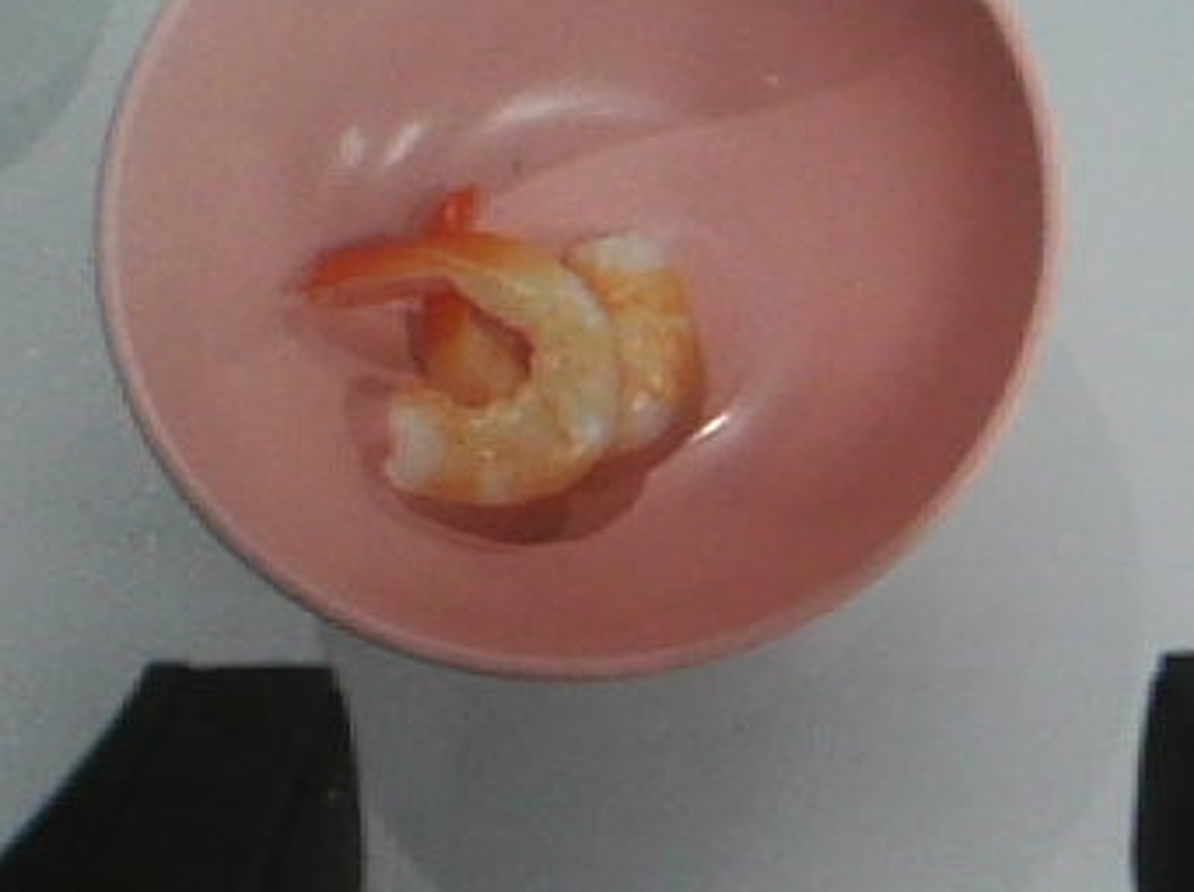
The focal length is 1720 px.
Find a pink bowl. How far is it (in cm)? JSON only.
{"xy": [607, 1], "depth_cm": 29.3}
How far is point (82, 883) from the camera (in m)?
0.09
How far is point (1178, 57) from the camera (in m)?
0.32
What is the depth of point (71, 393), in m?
0.30
